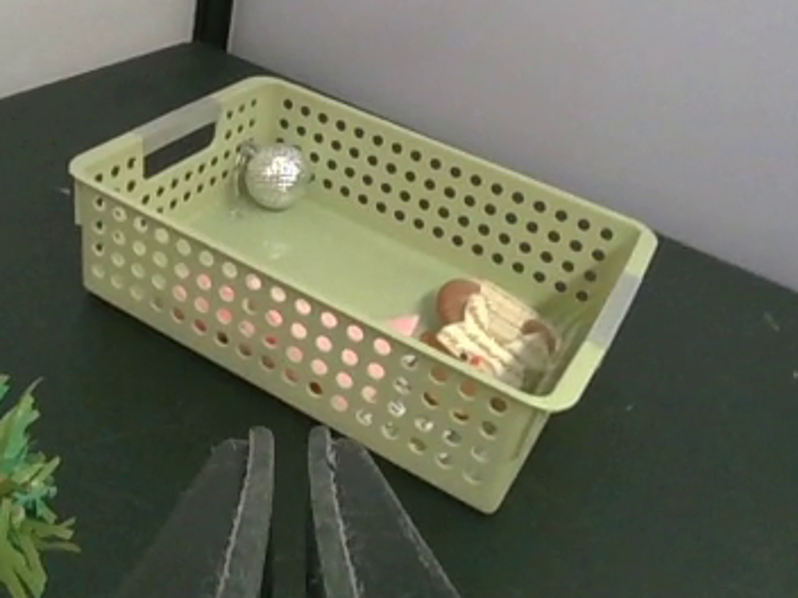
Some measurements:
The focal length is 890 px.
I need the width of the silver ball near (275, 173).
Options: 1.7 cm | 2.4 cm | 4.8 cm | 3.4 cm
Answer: 4.8 cm
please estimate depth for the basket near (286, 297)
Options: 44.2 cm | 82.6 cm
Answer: 44.2 cm
